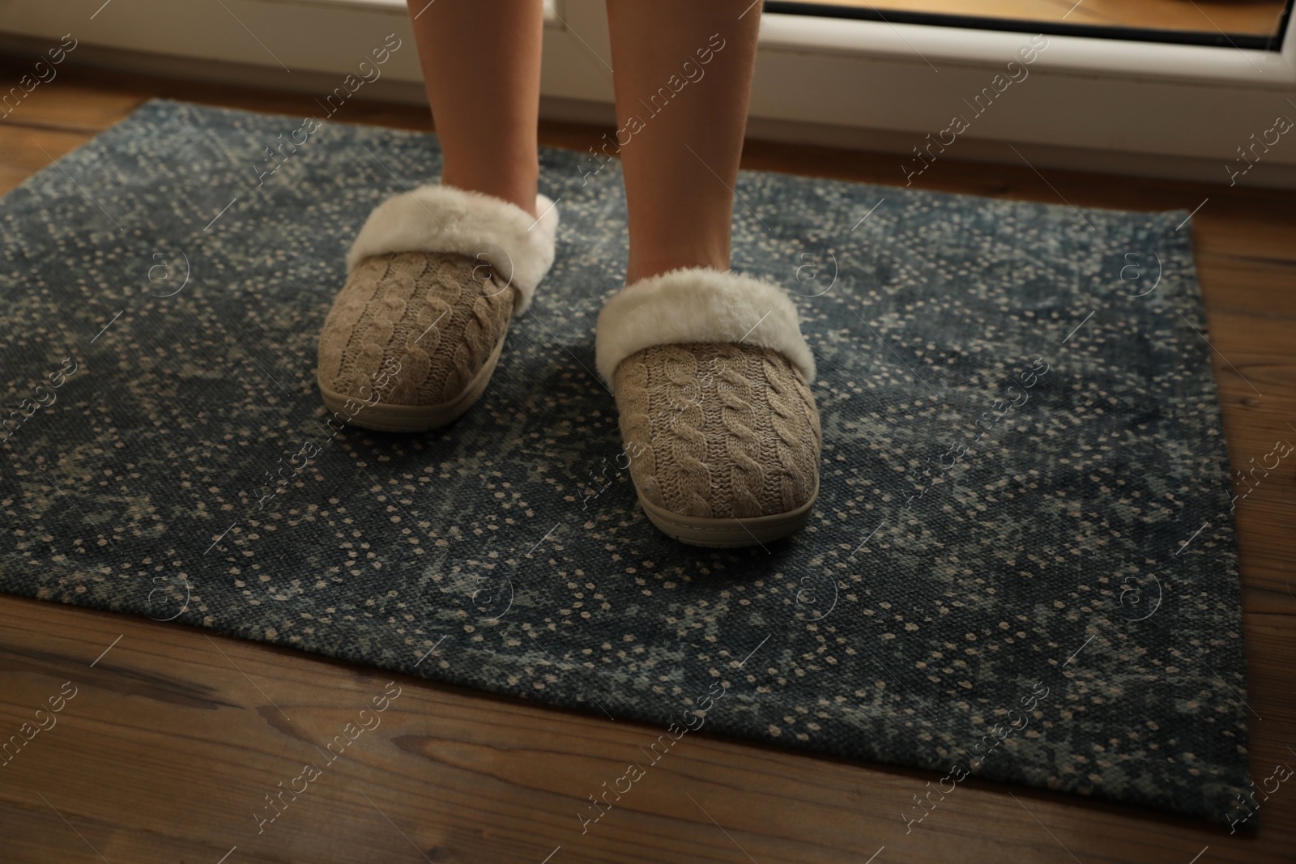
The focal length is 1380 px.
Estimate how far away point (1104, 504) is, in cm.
71.7
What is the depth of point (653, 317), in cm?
73.0
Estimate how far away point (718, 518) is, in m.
0.671
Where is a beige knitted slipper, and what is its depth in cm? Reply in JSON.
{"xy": [713, 406], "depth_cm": 69.9}
